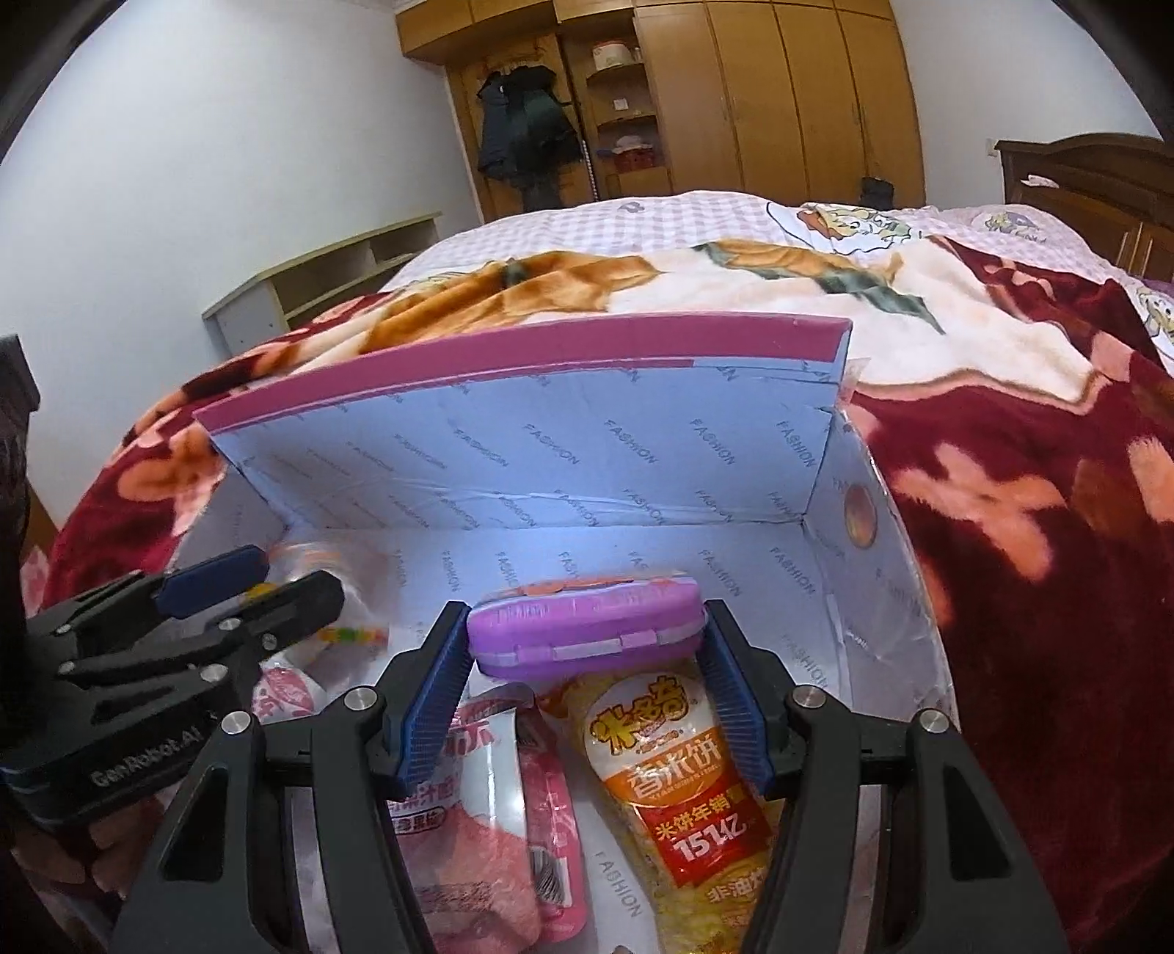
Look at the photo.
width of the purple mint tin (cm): 2.0
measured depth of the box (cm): 15.5
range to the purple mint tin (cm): 9.7
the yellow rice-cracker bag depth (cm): 8.5
